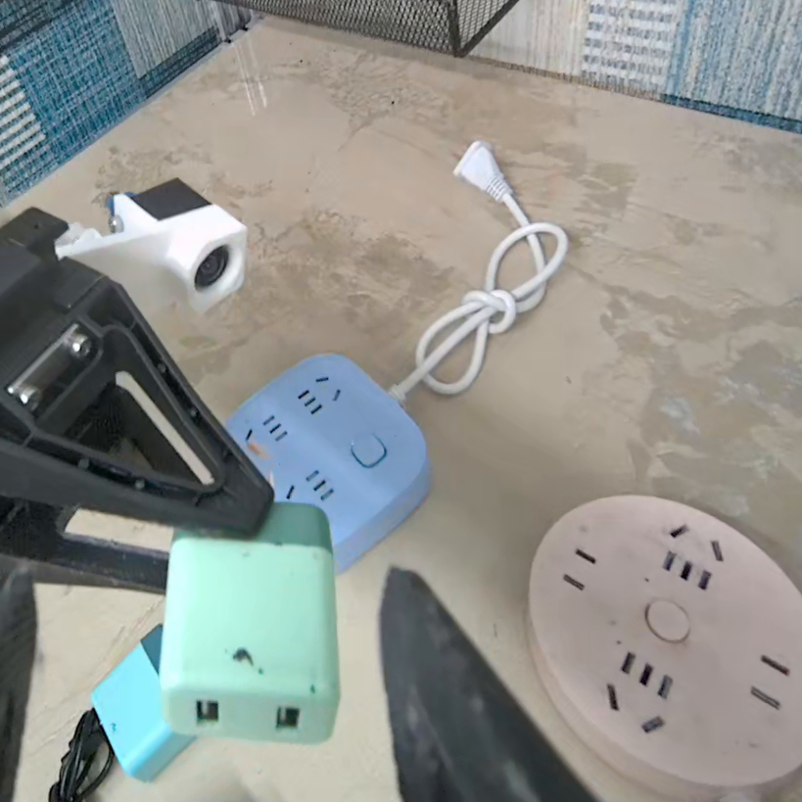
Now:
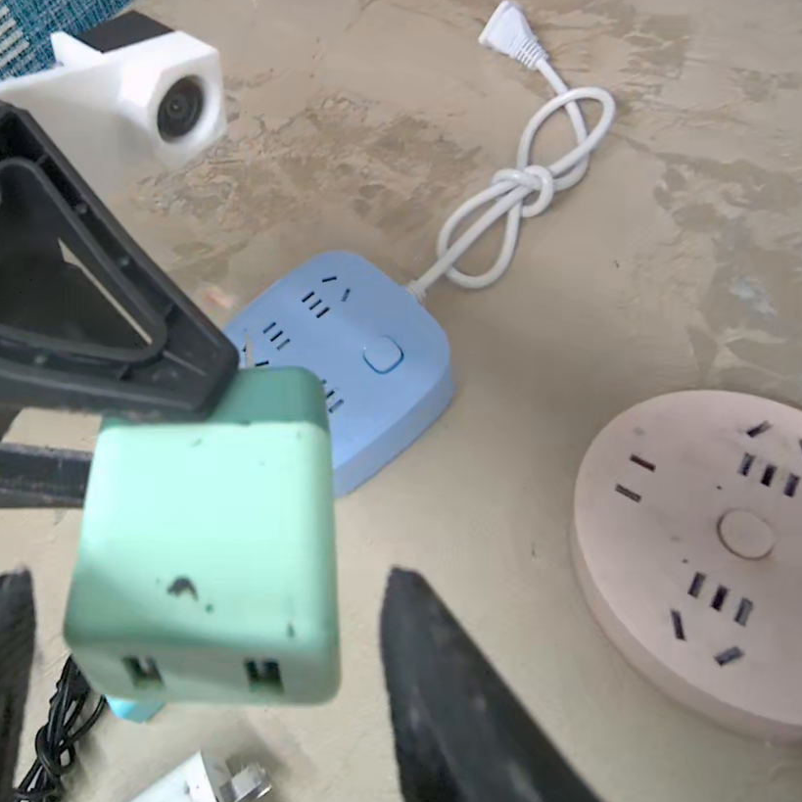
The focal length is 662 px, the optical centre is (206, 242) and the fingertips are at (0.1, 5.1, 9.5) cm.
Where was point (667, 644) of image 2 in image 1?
[603, 714]
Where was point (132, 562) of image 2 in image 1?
[206, 637]
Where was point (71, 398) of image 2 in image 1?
[160, 515]
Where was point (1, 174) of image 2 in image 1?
[105, 336]
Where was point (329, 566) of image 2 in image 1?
[334, 642]
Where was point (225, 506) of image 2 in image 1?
[267, 601]
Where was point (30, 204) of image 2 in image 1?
[121, 357]
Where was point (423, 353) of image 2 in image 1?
[403, 451]
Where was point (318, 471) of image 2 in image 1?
[328, 578]
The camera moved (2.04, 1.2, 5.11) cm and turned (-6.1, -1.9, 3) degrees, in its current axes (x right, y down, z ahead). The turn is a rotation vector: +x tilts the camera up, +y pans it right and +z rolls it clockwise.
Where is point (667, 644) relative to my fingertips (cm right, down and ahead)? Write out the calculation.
In image 1: (603, 714)
Lens distortion: small, but non-square pixels can throw off triangulation
Estimated depth ≈ 20.9 cm
Right of the camera ≈ 14.6 cm
Down from the camera ≈ 11.9 cm
From the fingertips = (right, down, depth) − fingertips = (14.6, 11.9, 20.9) − (0.1, 5.1, 9.5) = (14.5, 6.8, 11.4) cm
Between the fingers? no
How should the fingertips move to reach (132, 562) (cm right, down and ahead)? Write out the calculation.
In image 1: (206, 637)
Lens distortion: small
Without the rotation = (206, 637) rotated by (6.1, 1.9, -3) degrees = (245, 546)
Shift in x = 245 − 132 = 113 px
Pixels from centre = 245 − 206 = 39 px
Depth = (focal length × move right − pixels from centre × move ahead) / shift = (662 × 2.04 − 39 × 5.11) / 113 = (1350.48 − 199.29) / 113 = 1151.19 / 113 = 10.2 cm
Right of the camera ≈ -1.1 cm
Down from the camera ≈ 4.6 cm
From the fingertips = (right, down, depth) − fingertips = (-1.1, 4.6, 10.2) − (0.1, 5.1, 9.5) = (-1.2, -0.5, 0.7) cm
Between the fingers? maybe
